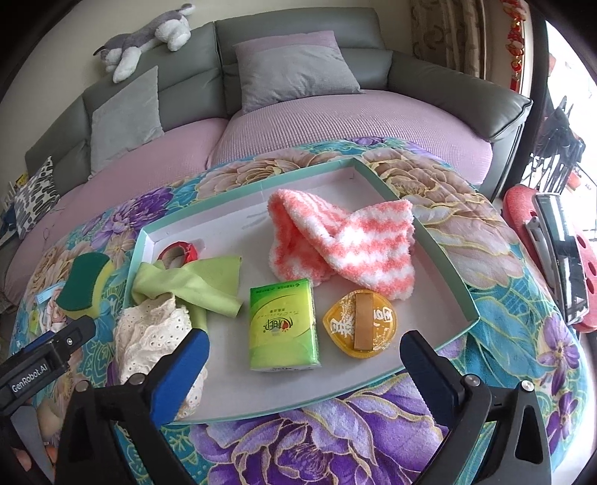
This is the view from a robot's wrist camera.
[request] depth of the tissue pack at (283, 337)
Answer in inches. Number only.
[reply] 5.8
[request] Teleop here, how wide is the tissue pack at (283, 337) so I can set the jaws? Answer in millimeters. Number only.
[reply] 47
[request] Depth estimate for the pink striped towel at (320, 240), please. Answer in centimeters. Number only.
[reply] 16.1
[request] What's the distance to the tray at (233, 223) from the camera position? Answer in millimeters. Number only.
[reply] 258
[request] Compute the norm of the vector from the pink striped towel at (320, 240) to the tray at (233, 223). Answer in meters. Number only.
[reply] 0.138
